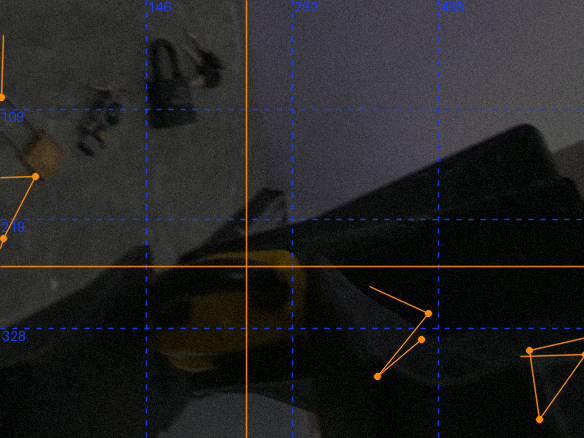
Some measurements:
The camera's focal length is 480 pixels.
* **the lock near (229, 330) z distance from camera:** 124 mm
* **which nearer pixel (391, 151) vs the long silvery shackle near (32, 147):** The long silvery shackle near (32, 147)
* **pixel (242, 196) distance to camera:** 687 mm
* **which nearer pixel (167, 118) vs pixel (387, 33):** Pixel (167, 118)
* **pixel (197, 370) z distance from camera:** 137 mm
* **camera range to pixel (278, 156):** 786 mm
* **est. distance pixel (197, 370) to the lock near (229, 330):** 22 mm
